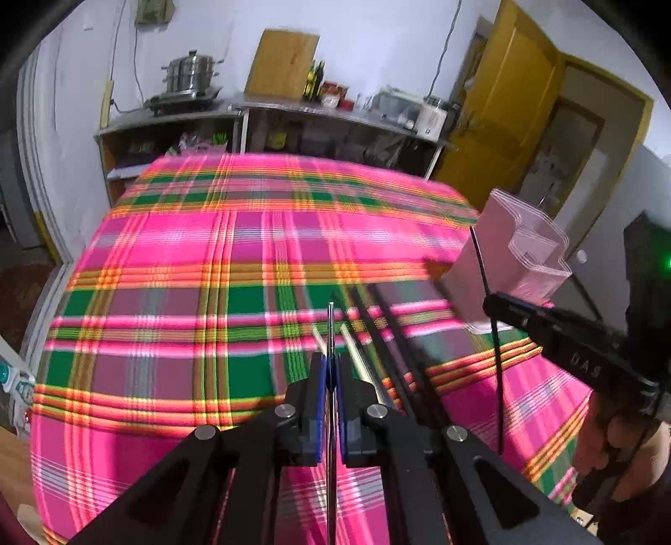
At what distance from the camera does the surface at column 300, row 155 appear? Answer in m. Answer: 1.365
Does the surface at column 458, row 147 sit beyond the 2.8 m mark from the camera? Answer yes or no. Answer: No.
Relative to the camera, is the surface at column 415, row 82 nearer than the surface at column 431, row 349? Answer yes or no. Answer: No.
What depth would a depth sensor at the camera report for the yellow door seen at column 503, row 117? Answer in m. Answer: 1.083
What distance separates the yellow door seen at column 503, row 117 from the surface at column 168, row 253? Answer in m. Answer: 1.878
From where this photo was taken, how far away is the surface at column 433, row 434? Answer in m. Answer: 0.064
